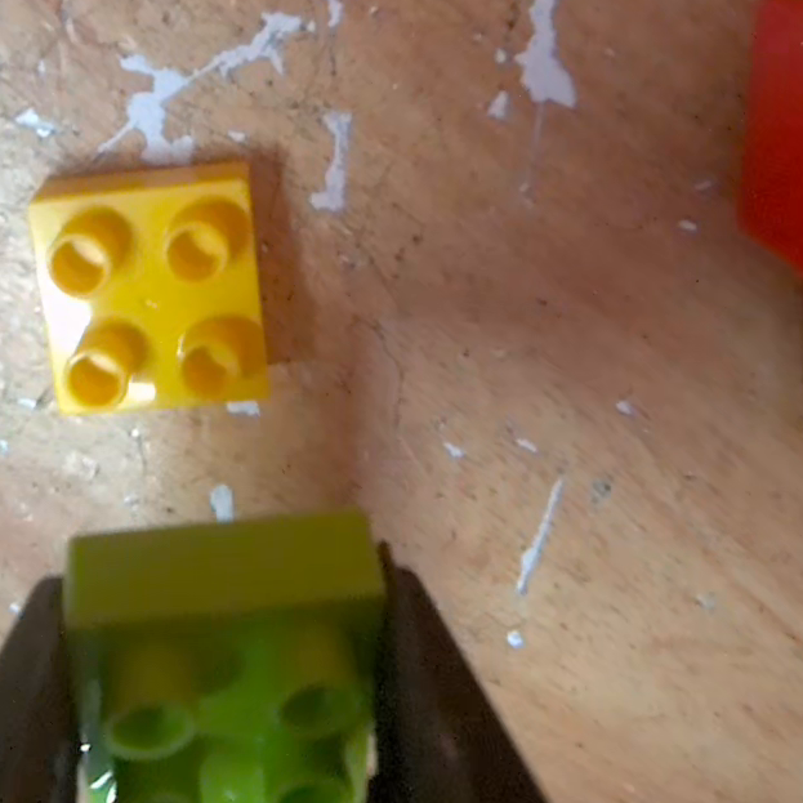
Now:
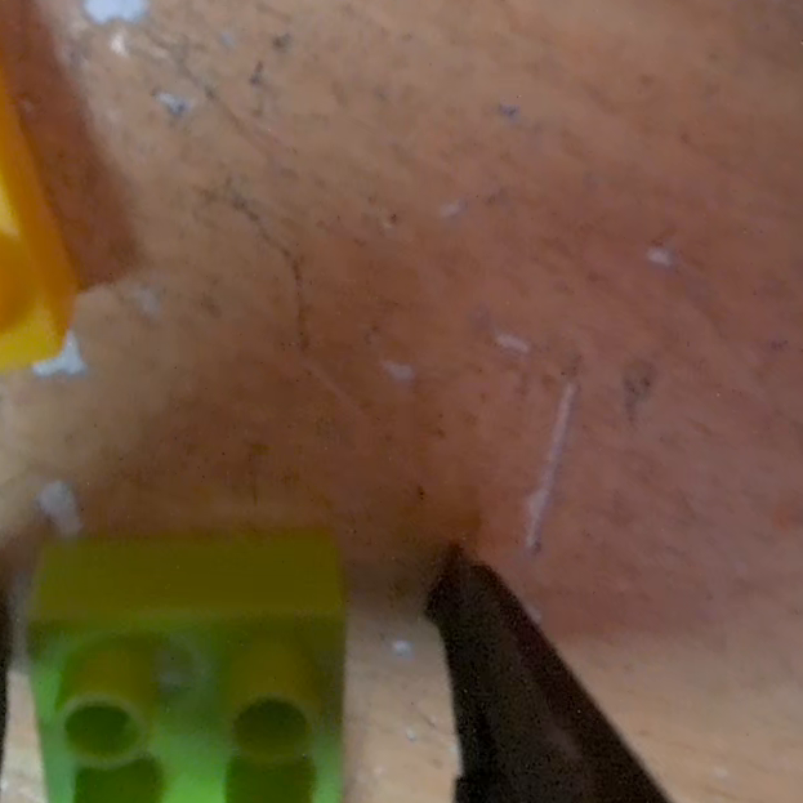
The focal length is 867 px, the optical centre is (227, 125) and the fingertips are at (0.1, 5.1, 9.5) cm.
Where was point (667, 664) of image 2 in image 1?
[601, 694]
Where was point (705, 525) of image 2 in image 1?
[635, 593]
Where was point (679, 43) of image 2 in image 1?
[647, 280]
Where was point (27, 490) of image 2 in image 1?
[203, 487]
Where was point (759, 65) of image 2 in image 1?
[692, 302]
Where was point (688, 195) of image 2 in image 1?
[644, 372]
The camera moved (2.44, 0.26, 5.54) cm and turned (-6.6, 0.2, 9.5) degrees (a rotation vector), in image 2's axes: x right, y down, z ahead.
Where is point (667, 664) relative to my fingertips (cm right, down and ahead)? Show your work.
In image 1: (601, 694)
Lens distortion: small, but non-square pixels can throw off triangulation
Depth ≈ 10.0 cm
Right of the camera ≈ 5.1 cm
Down from the camera ≈ 5.8 cm
Offset = (right, down, depth) - fingertips = (5.1, 5.8, 10.0) - (0.1, 5.1, 9.5) = (5.0, 0.7, 0.5) cm
Between the fingers? no
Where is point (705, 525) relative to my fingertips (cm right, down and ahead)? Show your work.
In image 1: (635, 593)
Lens distortion: small, but non-square pixels can throw off triangulation
Depth ≈ 9.4 cm
Right of the camera ≈ 5.2 cm
Down from the camera ≈ 4.0 cm
Offset = (right, down, depth) - fingertips = (5.2, 4.0, 9.4) - (0.1, 5.1, 9.5) = (5.1, -1.1, -0.1) cm
Between the fingers? no
